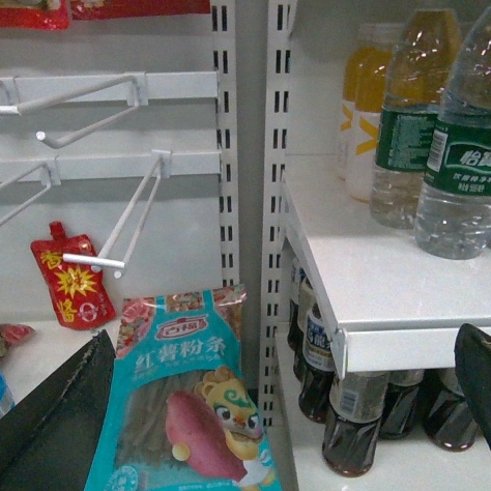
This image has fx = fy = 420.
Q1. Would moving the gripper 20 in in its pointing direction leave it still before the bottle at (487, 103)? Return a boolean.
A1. false

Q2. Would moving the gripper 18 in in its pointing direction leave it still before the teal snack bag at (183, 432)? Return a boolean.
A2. false

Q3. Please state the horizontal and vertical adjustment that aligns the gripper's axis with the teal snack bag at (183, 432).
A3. left by 71 mm and down by 314 mm

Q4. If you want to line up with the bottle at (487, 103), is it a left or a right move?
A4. right

